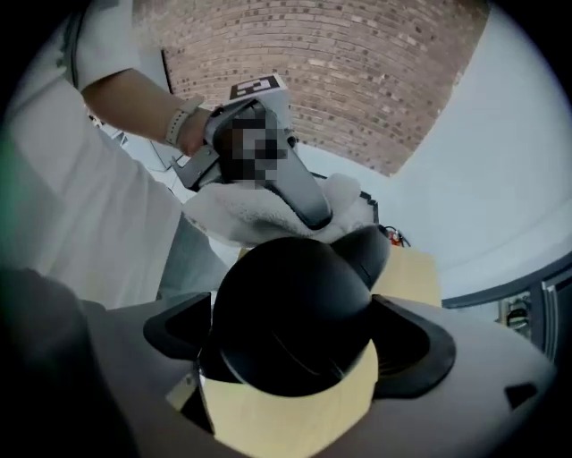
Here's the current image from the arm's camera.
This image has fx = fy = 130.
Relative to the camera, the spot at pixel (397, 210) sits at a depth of 0.912 m.
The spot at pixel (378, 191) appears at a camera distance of 1.258 m.
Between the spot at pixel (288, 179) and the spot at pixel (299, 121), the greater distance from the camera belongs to the spot at pixel (299, 121).
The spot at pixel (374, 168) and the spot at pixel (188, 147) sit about 1.458 m from each other.
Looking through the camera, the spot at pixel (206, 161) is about 0.124 m away.
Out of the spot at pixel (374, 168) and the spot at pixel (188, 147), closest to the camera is the spot at pixel (188, 147).
